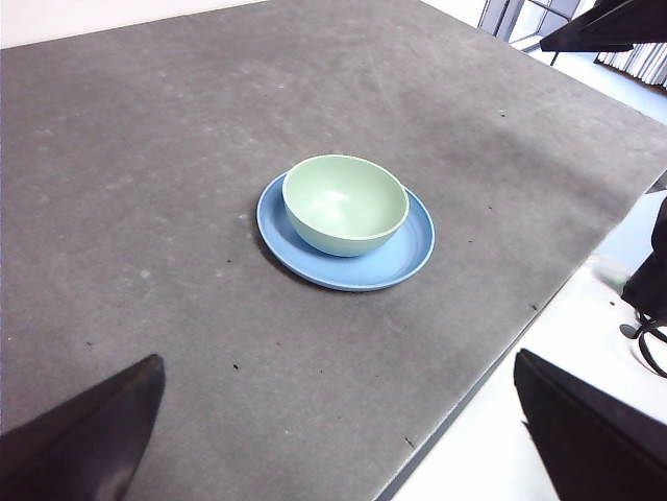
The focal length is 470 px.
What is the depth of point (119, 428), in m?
0.101
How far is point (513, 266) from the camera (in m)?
0.553
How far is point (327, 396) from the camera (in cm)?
40.3
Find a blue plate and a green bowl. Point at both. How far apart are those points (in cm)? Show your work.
Blue plate: pixel (397, 260), depth ≈ 51.6 cm
Green bowl: pixel (346, 204), depth ≈ 56.3 cm
Difference in the image plane ≈ 8.6 cm
Depth difference = 56.3 - 51.6 = 4.7 cm
Total distance = √(difference in the image plane² + depth difference²) = √(8.6² + 4.7²) = 9.8 cm
